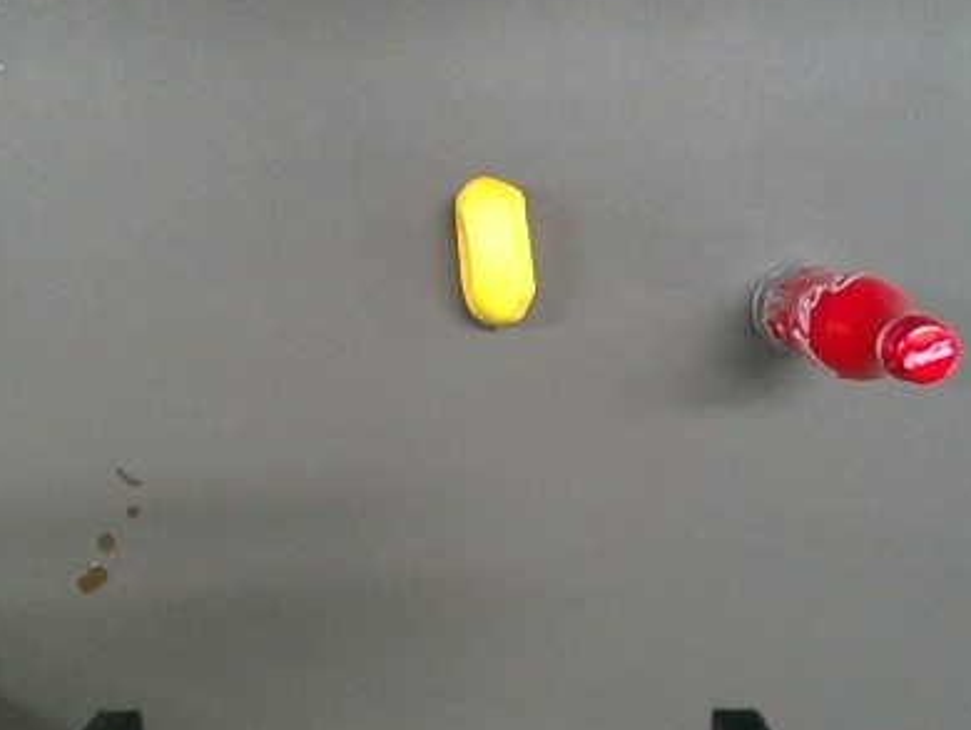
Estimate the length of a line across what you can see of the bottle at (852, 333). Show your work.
True size ≈ 5.0 cm
Edges: (834, 370), (880, 279)
Size in pixels = √((880 - 834)² + (370 - 279)²) = 102 px
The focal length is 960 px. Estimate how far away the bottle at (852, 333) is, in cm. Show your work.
Distance = focal length · true size / size in pixels = 960 · 5.0 / 102 = 47.1 cm
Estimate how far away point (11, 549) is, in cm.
60.7
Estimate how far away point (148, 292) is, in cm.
57.6
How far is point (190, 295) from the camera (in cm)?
57.6
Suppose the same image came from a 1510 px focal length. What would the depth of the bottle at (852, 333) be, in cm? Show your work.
Distance = focal length · true size / size in pixels = 1510 · 5.0 / 102 = 74.0 cm
